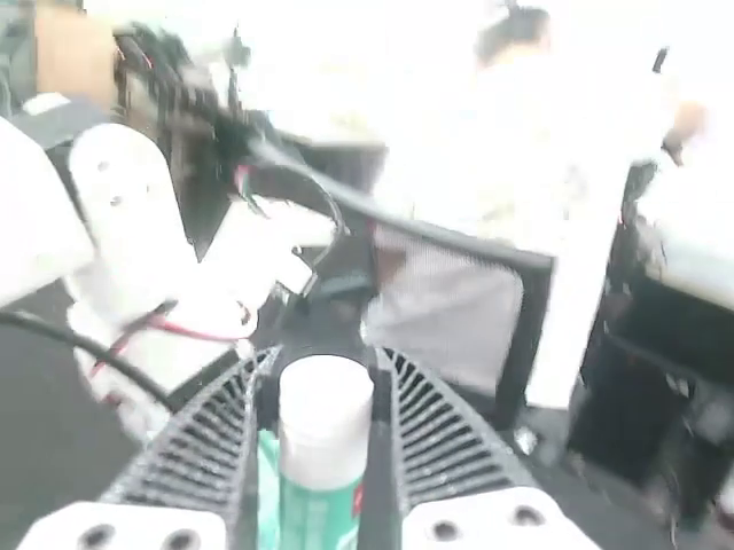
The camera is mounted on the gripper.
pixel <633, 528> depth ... 423 mm
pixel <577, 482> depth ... 459 mm
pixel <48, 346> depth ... 488 mm
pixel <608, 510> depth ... 436 mm
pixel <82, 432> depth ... 409 mm
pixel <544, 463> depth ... 473 mm
